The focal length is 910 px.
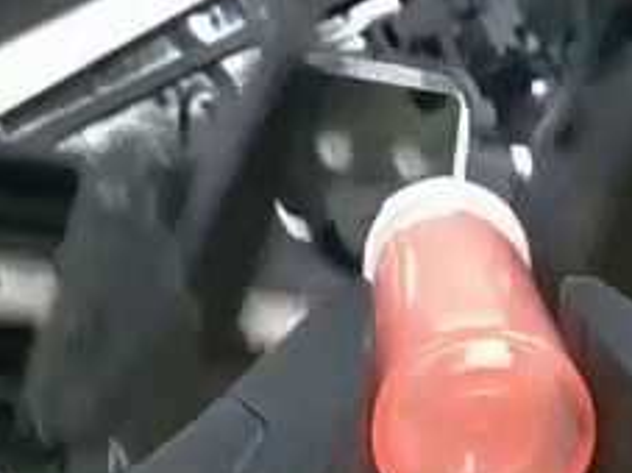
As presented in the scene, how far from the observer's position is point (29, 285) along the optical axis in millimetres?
168

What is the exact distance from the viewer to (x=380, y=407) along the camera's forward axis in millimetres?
87

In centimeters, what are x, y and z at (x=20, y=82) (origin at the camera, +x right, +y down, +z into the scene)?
(-102.4, -54.6, 322.5)

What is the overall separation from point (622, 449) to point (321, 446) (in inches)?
1.17

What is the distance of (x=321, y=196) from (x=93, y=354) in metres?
0.05

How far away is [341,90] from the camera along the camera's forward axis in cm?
15.9

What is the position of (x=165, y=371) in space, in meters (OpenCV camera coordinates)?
(-0.024, 0.022, 0.151)

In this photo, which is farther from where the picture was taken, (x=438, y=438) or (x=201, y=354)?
(x=201, y=354)

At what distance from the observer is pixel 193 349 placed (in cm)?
15.1

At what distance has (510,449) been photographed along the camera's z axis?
0.283 feet

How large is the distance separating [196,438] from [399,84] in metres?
0.10

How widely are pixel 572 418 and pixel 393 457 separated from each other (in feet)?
0.06

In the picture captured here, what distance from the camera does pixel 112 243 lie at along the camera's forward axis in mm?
161

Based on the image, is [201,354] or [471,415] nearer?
[471,415]

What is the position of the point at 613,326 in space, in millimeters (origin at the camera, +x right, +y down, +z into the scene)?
(30, 9, 89)

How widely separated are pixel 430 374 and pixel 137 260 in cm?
8.5

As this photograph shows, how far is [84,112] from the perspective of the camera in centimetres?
327.6

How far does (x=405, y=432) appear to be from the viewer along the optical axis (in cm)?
8.7

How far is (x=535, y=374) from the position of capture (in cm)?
8.5
